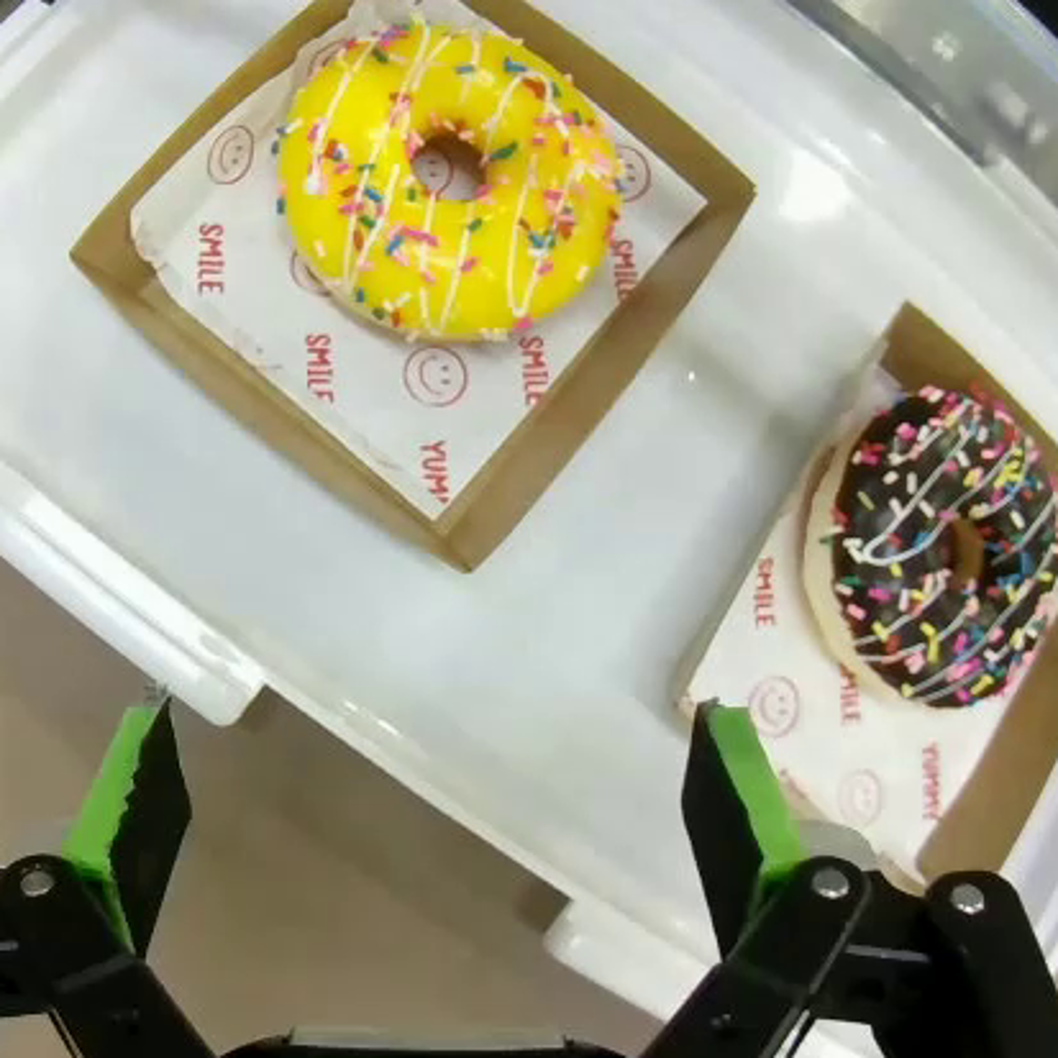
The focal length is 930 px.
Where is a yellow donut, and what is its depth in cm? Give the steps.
Pixel: (444, 270)
Edges: (280, 181), (616, 181)
Size in pixels = 616 − 280 = 336 px
Actual size ≈ 9.0 cm
Depth = focal length × actual size ÷ size in pixels = 930 × 9.0 ÷ 336 = 24.9 cm
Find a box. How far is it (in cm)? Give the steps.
Pixel: (546, 439)
Edges: (227, 82), (619, 395)
Size in pixels = √((619 − 227)² + (395 − 82)²) = 502 px
Actual size ≈ 13.8 cm
Depth = focal length × actual size ÷ size in pixels = 930 × 13.8 ÷ 502 = 25.6 cm
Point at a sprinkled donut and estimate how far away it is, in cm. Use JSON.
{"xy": [938, 529], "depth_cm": 23.7}
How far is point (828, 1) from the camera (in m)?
0.277
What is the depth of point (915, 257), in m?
0.287
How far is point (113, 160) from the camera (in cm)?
25.8
